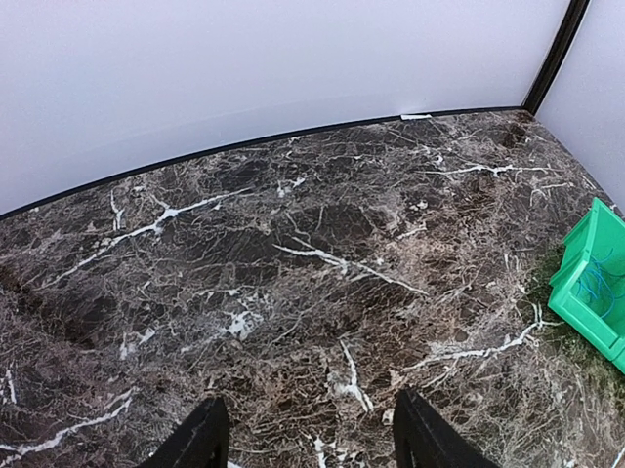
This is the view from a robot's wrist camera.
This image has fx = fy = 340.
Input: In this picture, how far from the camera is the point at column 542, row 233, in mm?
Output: approximately 394 millimetres
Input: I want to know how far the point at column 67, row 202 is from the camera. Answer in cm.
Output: approximately 37.4 centimetres
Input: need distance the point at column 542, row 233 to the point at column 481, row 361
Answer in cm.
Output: approximately 23.1 centimetres
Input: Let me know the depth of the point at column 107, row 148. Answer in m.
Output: approximately 0.393 metres
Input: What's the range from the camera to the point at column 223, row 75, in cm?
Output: approximately 38.4 centimetres
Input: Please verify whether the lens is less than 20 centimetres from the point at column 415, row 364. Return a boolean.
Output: false
